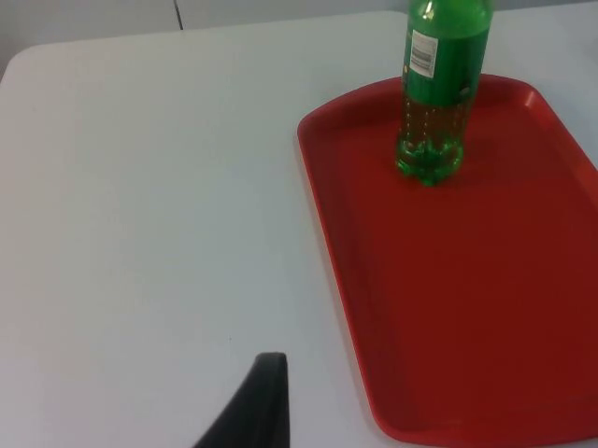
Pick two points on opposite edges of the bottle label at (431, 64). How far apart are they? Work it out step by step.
True size ≈ 5.8 cm
Edges: (405, 62), (480, 69)
Size in the image = sqrt((480 - 405)^2 + (69 - 62)^2) = 75 px
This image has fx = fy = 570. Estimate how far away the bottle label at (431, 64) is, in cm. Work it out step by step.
Distance = focal length * true size / size in the image = 570 * 5.8 / 75 = 44.1 cm
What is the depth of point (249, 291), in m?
0.470
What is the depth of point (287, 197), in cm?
53.6
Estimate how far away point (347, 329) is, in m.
0.443
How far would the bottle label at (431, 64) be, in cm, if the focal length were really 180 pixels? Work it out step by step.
Distance = focal length * true size / size in the image = 180 * 5.8 / 75 = 13.9 cm
